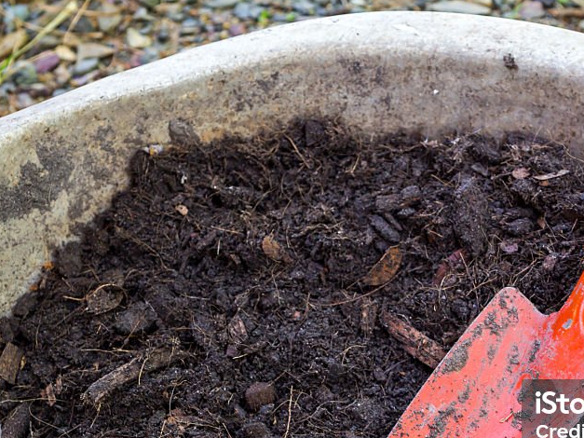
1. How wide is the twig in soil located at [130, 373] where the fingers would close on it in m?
About 0.008 meters across.
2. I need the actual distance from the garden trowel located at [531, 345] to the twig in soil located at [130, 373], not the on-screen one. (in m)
About 0.184 meters.
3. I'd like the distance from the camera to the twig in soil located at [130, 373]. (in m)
It's about 0.558 meters away.
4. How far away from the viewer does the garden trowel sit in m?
About 0.561 meters from the camera.
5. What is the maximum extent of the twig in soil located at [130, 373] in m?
0.051 meters or so.
